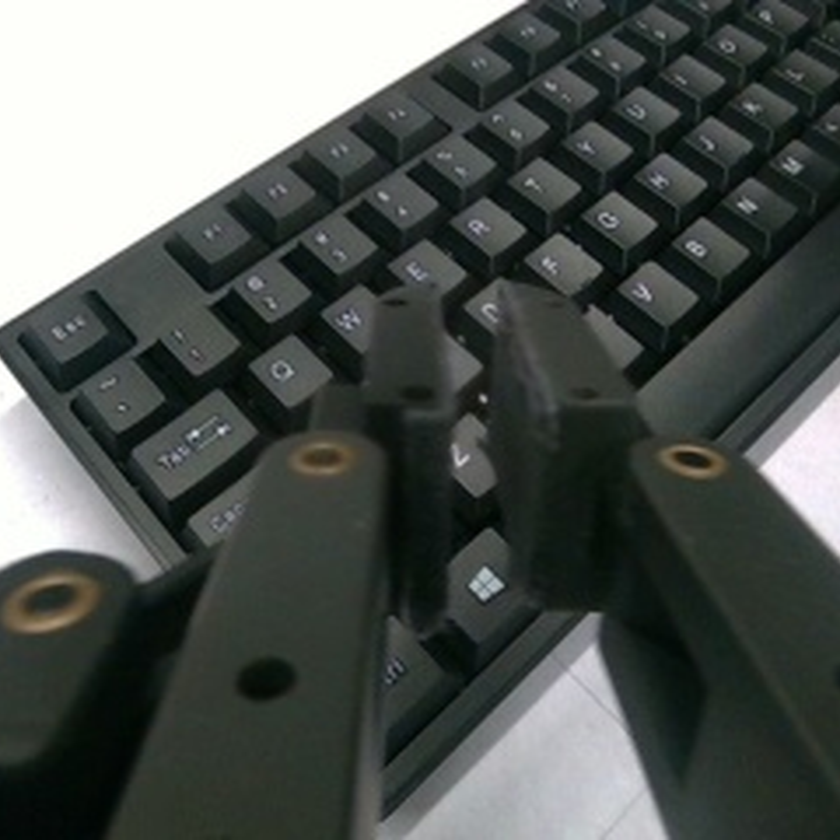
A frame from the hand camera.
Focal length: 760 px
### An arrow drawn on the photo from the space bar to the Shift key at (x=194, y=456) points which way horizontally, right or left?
left

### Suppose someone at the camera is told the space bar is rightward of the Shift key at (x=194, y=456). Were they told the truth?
yes

